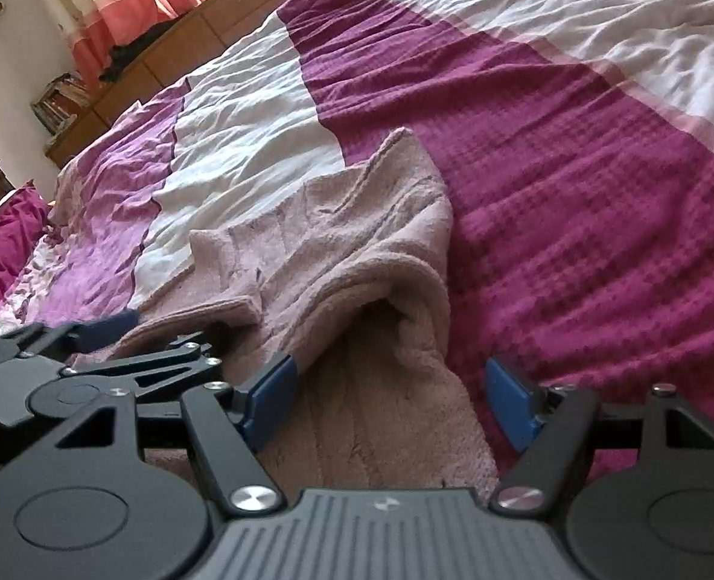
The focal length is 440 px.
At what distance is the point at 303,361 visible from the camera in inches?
7.16

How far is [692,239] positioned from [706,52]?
0.155 m

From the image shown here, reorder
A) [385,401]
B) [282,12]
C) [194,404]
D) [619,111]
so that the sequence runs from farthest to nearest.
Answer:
[282,12] > [619,111] > [385,401] > [194,404]

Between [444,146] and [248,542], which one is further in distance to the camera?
[444,146]

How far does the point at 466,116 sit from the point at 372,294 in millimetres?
179

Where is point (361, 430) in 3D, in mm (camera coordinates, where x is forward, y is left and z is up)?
(174, -1, -56)

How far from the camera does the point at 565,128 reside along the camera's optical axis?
220mm

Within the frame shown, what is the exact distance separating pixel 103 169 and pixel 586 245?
1.029 metres

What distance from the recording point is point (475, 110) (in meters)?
0.281

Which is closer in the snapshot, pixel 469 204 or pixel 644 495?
pixel 644 495

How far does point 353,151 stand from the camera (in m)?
0.363

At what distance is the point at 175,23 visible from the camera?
1.868 metres

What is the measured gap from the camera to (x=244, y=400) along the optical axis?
10.2 centimetres

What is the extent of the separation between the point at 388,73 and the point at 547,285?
1.074ft

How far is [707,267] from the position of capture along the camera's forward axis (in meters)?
0.129

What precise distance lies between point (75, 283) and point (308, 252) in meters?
0.608

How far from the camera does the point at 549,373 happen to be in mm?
151

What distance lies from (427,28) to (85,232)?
852mm

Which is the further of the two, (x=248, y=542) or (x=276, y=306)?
(x=276, y=306)

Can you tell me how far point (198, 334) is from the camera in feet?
0.808

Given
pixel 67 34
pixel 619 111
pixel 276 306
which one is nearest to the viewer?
pixel 619 111

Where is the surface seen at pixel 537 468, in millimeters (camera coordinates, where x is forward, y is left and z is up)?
(64, -28, -29)

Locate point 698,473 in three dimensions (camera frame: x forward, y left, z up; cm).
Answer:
(5.1, -5.2, -3.0)
